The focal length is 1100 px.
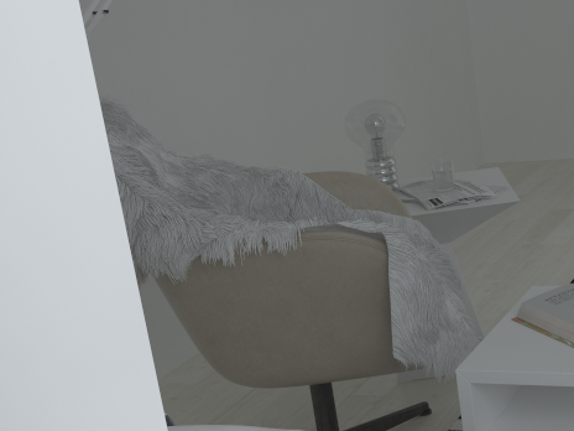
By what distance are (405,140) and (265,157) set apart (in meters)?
1.31

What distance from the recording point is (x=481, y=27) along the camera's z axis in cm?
608

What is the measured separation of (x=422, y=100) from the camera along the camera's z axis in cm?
550

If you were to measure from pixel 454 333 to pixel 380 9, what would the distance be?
9.99 feet

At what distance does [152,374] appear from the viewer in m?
0.35

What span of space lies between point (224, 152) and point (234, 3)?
55cm

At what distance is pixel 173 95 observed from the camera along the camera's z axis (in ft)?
12.1

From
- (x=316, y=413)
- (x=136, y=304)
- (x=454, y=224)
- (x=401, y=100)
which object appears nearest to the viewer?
(x=136, y=304)

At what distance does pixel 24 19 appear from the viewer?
0.31 m

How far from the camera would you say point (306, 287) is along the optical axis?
2.28m

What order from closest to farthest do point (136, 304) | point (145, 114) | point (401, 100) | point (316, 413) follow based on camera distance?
point (136, 304)
point (316, 413)
point (145, 114)
point (401, 100)

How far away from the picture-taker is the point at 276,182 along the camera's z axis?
2.83 metres

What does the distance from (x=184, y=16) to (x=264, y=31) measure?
507 millimetres

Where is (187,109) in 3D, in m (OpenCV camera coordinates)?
(-0.33, -0.35, 3.75)

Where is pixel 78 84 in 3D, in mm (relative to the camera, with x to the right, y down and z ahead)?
(-60, -38, 328)

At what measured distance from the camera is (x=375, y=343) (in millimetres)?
2347

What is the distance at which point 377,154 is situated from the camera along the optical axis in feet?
10.7

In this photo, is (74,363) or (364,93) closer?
(74,363)

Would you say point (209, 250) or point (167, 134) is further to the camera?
point (167, 134)

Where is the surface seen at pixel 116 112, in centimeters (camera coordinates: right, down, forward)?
(-39, -23, 258)

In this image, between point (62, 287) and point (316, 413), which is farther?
point (316, 413)
